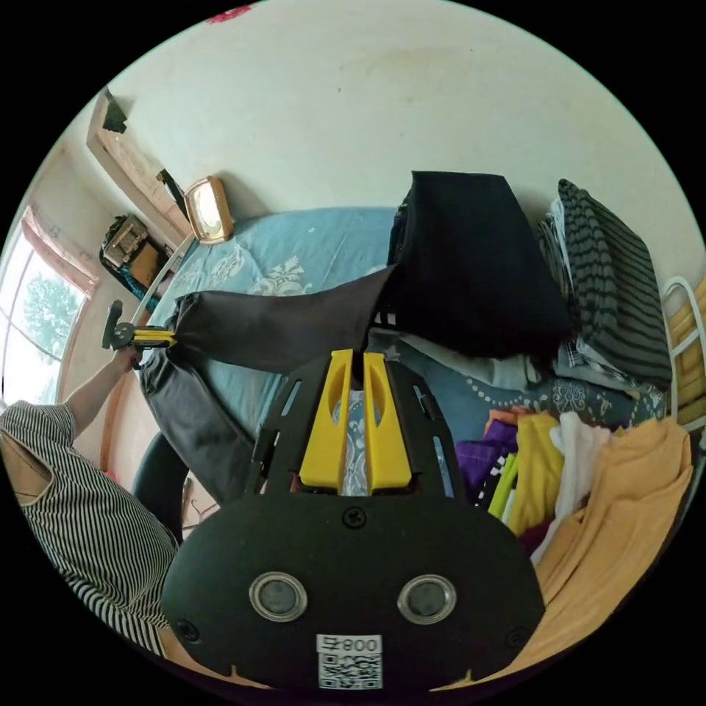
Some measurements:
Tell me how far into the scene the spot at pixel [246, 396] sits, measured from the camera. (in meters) 0.414 meters.
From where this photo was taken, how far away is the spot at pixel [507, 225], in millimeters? 239 millimeters.
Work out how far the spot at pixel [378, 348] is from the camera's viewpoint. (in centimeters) 37.3 centimeters.
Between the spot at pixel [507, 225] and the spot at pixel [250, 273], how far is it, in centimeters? 67.8 centimeters.
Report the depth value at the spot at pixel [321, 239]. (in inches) 21.0 inches.
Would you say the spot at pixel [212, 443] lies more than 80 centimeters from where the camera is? Nope.
